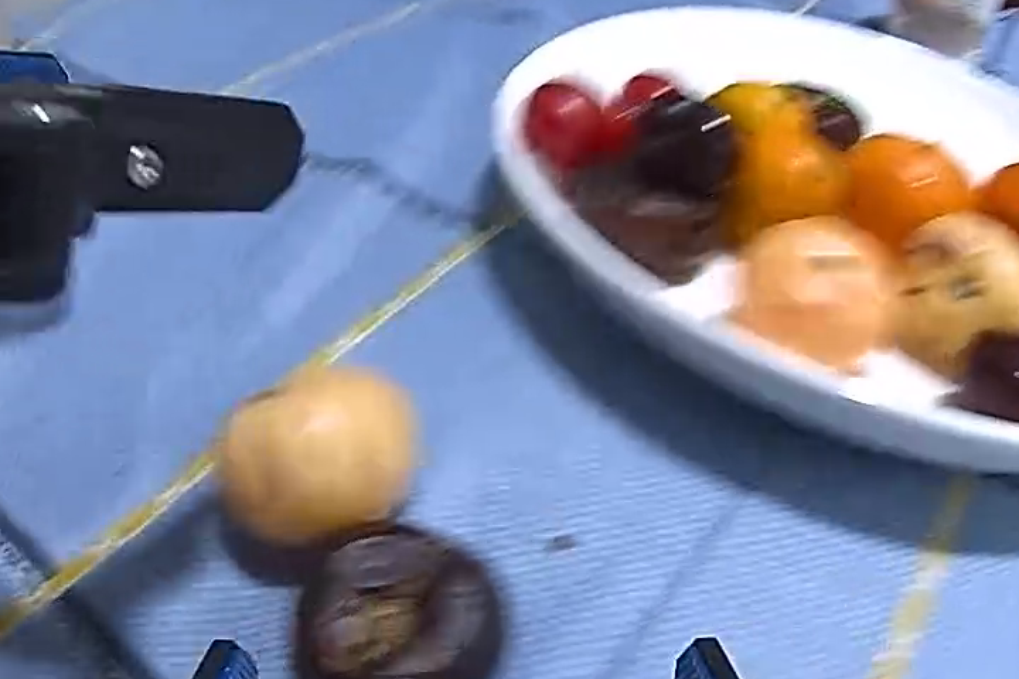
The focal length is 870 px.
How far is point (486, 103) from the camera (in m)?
0.331
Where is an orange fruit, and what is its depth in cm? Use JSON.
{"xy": [907, 184], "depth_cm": 22.4}
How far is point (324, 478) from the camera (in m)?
0.160
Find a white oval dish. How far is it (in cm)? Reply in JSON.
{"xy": [892, 408], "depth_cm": 16.5}
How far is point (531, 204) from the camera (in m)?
0.217
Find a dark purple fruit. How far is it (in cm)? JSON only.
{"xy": [396, 631], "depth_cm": 15.0}
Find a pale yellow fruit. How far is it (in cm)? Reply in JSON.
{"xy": [310, 459], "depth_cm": 16.0}
